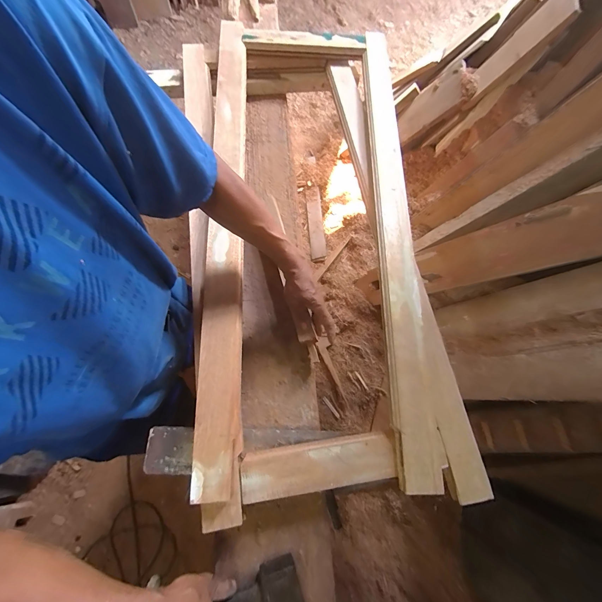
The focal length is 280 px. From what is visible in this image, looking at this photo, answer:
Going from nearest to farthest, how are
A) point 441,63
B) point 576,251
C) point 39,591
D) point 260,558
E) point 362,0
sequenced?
point 39,591, point 260,558, point 576,251, point 441,63, point 362,0

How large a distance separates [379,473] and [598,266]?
62.8 cm

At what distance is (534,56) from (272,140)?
863mm

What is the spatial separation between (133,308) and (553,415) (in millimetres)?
856

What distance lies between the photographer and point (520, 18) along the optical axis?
3.299ft

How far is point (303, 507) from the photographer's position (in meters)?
0.511

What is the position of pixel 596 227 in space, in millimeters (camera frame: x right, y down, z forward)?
(609, -152, 580)

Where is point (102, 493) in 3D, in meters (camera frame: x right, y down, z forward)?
(-0.799, 0.778, 1.136)

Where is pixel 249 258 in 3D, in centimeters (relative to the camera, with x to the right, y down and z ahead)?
(-12.4, -10.2, 67.8)

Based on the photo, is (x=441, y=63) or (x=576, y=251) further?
(x=441, y=63)

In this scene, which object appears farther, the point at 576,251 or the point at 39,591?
the point at 576,251

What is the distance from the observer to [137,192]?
1.021 feet

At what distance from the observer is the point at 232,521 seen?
441 millimetres

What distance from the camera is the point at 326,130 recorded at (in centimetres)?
165.8

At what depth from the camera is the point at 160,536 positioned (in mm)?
1096

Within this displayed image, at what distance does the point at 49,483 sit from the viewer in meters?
1.149

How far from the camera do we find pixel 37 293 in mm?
222

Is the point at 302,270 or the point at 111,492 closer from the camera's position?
the point at 302,270

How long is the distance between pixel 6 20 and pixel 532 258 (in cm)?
88.6

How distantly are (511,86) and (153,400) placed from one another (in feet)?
4.637

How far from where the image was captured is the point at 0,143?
17.6 cm

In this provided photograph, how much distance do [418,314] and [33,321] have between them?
552mm

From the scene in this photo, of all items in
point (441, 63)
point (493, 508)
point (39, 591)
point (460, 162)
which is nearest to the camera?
point (39, 591)
